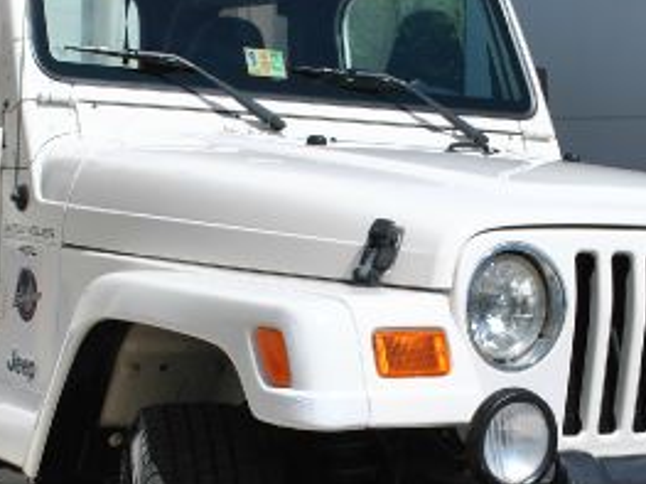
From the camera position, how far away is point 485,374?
3727 millimetres

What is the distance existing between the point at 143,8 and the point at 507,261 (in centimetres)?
173

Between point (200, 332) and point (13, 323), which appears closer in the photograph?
point (200, 332)

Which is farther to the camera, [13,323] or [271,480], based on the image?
[13,323]

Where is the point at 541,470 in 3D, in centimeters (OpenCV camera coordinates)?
(43, 45, 364)

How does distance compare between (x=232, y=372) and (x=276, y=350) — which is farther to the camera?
(x=232, y=372)

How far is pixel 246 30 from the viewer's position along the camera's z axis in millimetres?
5273

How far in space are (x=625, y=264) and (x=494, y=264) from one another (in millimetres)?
323

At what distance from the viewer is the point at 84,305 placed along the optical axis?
4221 mm

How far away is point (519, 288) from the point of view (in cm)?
383

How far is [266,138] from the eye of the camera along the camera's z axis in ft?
16.1

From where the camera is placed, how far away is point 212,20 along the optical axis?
5208 millimetres

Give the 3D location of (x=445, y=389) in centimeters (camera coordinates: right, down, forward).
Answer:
(24, 28, 359)

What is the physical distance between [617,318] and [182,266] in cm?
99

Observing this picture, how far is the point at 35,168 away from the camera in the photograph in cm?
480

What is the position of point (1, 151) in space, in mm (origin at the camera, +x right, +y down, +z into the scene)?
(-846, -238, 4949)

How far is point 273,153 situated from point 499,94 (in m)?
1.23

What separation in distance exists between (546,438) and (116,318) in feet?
3.33

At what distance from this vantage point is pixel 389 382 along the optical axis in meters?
3.55

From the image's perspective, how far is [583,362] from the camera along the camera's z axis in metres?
3.88

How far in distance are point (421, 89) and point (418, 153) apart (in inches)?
23.8
